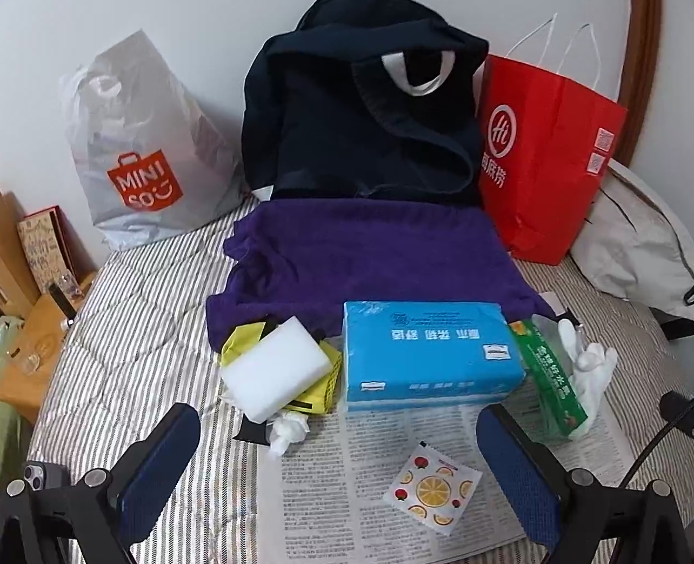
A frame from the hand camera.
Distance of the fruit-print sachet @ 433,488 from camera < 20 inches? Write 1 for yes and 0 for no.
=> 1
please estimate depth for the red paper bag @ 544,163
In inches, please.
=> I'd say 13.7 inches.
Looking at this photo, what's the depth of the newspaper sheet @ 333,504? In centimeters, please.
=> It's about 21.5 centimeters away.
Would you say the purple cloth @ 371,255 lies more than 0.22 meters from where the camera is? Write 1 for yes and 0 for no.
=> 1
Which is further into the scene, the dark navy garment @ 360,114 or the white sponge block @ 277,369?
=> That's the dark navy garment.
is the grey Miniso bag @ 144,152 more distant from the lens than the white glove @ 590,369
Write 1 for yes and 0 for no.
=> 1
